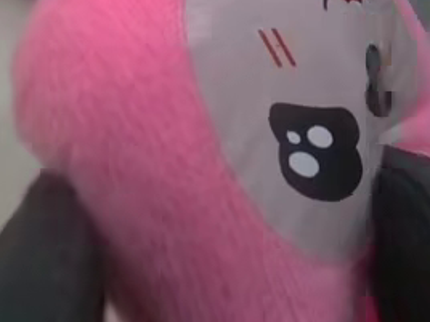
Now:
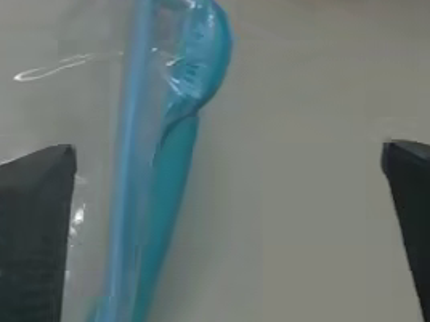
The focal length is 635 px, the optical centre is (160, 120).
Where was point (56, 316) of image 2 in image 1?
on the gripper
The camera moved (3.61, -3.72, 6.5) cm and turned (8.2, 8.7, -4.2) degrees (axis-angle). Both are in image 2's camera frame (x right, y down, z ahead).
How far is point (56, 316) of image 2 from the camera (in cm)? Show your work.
In image 1: it moves with the camera, so can't triangulate
Depth by eye: about 8.3 cm
